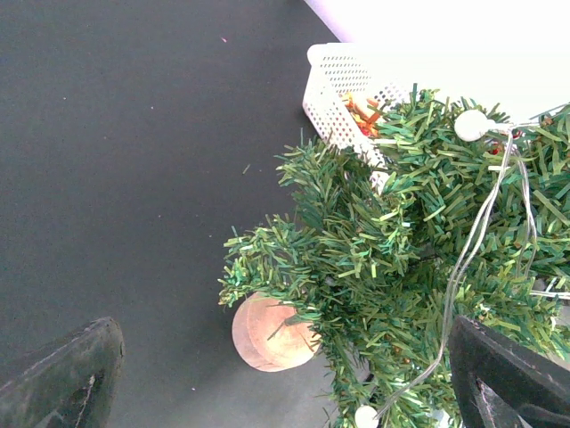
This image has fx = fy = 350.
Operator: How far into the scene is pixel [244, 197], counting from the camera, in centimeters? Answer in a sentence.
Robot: The estimated depth of pixel [244, 197] from the camera is 50.3 centimeters.
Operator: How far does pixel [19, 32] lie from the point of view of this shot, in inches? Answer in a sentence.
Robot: Looking through the camera, pixel [19, 32] is about 18.1 inches away.
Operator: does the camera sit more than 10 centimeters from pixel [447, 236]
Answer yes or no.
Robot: Yes.
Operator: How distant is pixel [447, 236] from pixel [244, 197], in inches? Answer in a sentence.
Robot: Pixel [447, 236] lies at a distance from pixel [244, 197] of about 13.4 inches.
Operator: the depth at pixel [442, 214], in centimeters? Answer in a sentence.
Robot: The camera sees pixel [442, 214] at a depth of 19.7 centimeters.
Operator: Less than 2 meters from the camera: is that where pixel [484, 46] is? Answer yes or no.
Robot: Yes.
